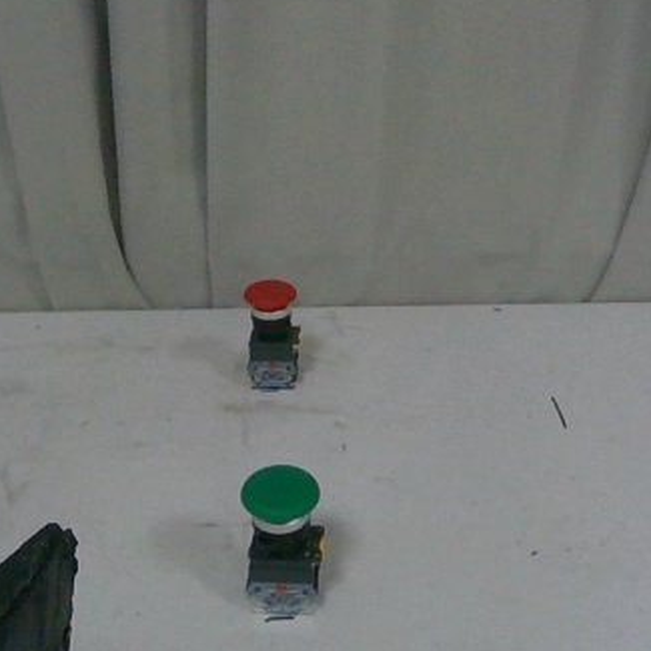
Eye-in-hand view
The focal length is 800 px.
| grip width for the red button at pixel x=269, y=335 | 3.5 cm |
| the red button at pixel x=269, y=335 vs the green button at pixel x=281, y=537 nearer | the green button |
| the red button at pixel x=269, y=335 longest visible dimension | 8.1 cm |
